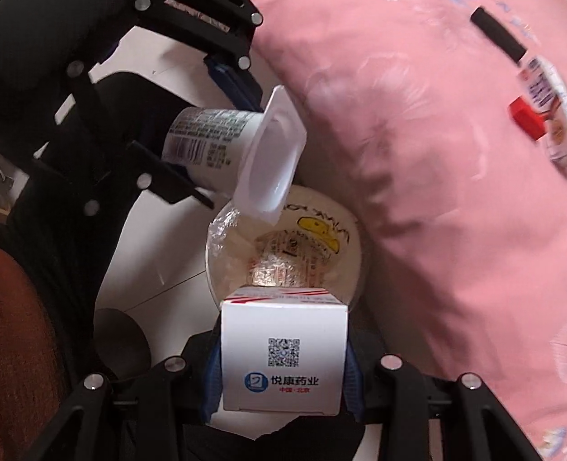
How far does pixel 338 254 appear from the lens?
0.514 meters

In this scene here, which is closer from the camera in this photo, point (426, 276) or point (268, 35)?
point (426, 276)

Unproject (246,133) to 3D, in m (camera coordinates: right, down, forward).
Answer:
(-0.017, -0.044, 0.119)

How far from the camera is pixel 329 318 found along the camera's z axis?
0.085 metres

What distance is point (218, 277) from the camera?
1.395ft

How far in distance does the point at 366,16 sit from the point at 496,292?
252mm

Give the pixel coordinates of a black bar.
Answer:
(497, 36)

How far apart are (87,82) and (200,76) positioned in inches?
37.21

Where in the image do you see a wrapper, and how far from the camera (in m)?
[287, 262], 0.671 m

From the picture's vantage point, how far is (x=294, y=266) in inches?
26.29

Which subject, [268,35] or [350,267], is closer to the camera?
[268,35]

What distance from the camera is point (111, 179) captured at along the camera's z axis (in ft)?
0.345

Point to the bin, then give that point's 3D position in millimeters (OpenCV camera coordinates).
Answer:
(217, 264), at (-105, 54, 429)

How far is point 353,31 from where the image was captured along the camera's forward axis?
0.187 metres

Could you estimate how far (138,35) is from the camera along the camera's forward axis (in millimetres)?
947

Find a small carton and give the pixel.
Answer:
(556, 106)

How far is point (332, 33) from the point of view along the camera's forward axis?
193 mm

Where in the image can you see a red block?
(527, 118)

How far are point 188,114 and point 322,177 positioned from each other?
419 millimetres

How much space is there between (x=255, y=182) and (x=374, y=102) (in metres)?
0.114

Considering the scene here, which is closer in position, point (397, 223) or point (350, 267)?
point (397, 223)

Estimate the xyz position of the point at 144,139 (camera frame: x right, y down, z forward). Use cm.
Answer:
(-19.3, -13.0, 34.0)

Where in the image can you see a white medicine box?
(283, 355)
